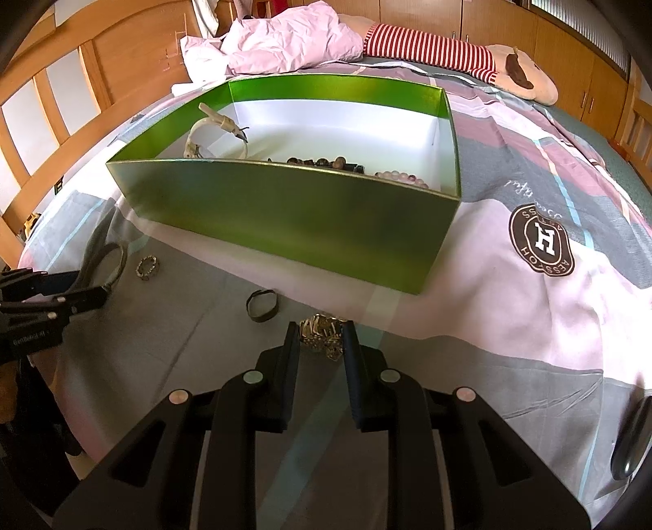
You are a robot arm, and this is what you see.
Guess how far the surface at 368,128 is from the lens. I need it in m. approx. 0.257m
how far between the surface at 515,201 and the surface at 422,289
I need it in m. approx. 0.144m
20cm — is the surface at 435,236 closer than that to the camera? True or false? true
